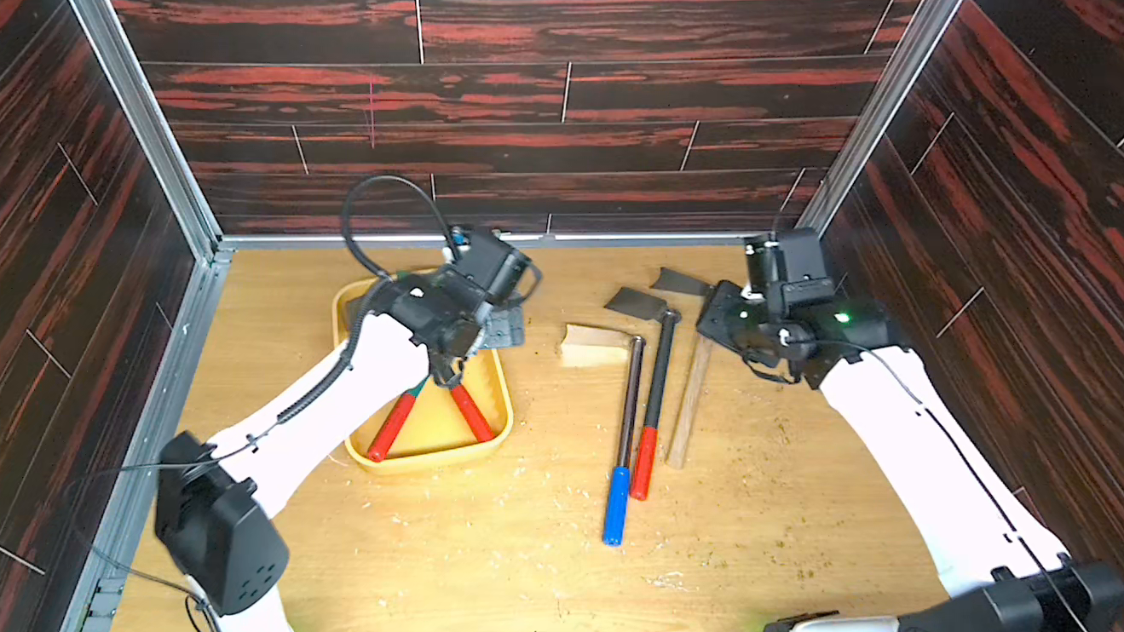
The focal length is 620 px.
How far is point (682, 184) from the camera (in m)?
1.145
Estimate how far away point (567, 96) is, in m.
1.010
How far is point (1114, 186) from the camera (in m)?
0.650
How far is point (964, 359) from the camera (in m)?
0.847
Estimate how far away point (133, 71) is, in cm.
96.2
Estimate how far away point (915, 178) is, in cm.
95.5
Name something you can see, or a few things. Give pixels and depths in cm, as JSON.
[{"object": "dark hoe red grip", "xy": [622, 299], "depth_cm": 106.9}]
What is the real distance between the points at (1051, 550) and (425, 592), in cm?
65.2
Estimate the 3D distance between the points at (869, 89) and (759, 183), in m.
0.224
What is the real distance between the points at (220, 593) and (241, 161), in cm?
82.9
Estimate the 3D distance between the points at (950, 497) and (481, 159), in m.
0.848
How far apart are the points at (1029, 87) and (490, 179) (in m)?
0.751
